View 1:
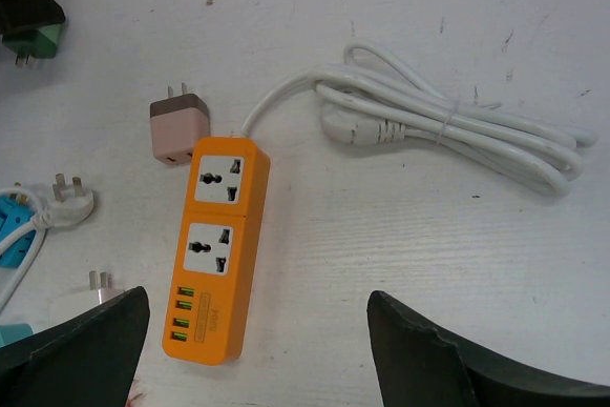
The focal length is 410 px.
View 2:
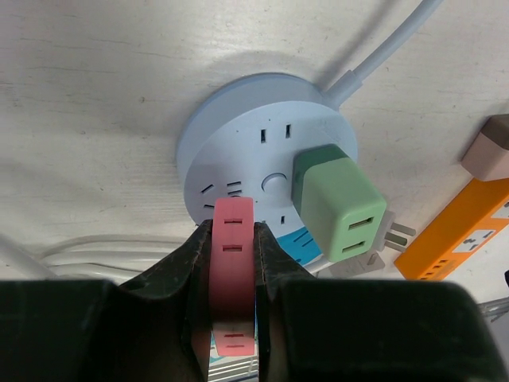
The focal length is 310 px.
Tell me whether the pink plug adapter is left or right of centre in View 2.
right
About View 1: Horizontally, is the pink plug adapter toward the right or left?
left
